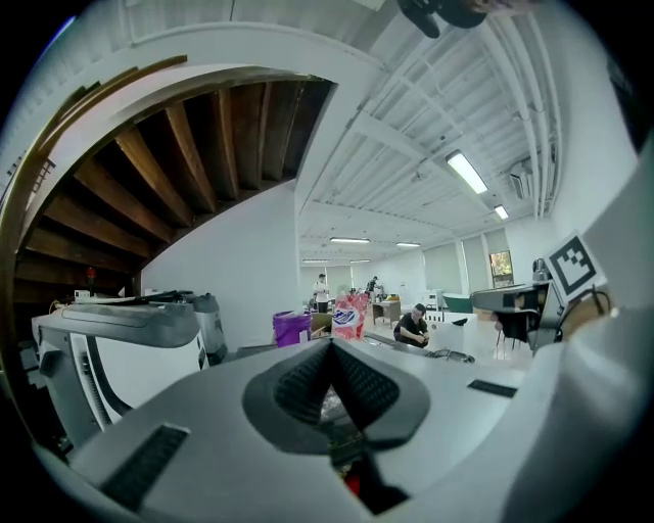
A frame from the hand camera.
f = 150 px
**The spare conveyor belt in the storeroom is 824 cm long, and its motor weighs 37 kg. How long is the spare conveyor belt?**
The spare conveyor belt is 824 cm long.

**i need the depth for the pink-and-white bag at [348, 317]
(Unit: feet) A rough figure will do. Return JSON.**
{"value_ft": 2}

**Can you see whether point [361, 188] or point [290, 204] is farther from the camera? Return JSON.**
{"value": "point [361, 188]"}

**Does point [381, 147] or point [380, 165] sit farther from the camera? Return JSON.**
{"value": "point [380, 165]"}

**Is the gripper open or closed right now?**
I can't tell for certain, but its two dark textured pads look spread apart at the near end and meet at the far end.

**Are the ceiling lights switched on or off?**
Switched on

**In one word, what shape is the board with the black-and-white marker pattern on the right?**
Square

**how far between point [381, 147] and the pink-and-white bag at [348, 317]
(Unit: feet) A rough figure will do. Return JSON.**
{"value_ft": 6}

